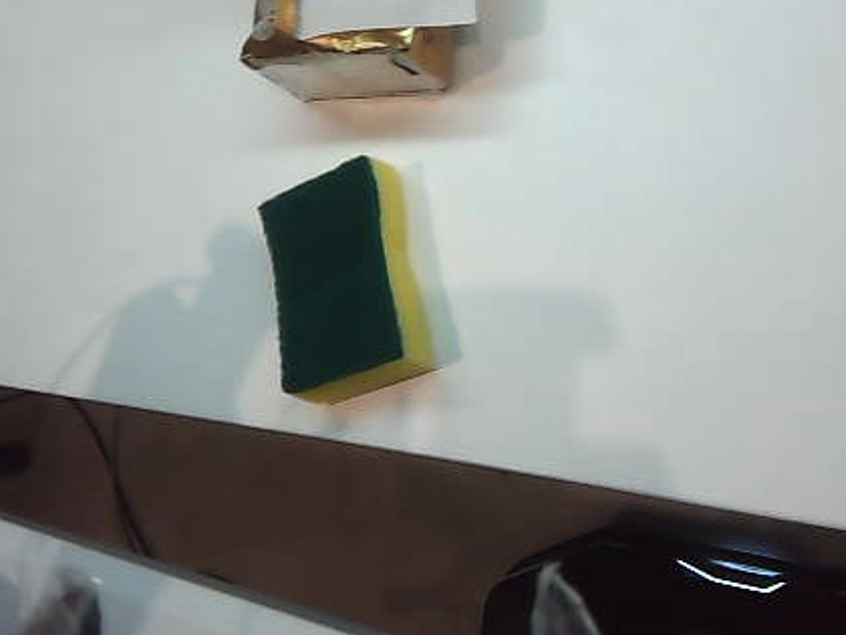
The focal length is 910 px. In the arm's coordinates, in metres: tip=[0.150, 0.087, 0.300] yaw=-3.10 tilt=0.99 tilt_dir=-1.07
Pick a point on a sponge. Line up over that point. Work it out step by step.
Sponge: at (355, 279)
Where the gripper would land: (843, 548)
Gap right in the picture ≈ -0.193 m
Gap up in the picture ≈ 0.111 m
Picture right, in the arm's axes = (cos(yaw), sin(yaw)) = (cos(-3.10), sin(-3.10)) = (-0.999, -0.042)
Picture up, in the arm's axes = (-sin(yaw), cos(yaw)) = (0.042, -0.999)
Move = gap right * picture right + gap up * picture up = -0.193 * (-0.999, -0.042) + 0.111 * (0.042, -0.999) = (0.197, -0.103) m
New position = tip + move = (0.150, 0.087) + (0.197, -0.103) = (0.347, -0.016) m
Distance to move = sqrt(0.197^2 + (-0.103)^2) = 0.222 m
Already lined up (within 0.02 m)? 0.222 >= 0.02, so no
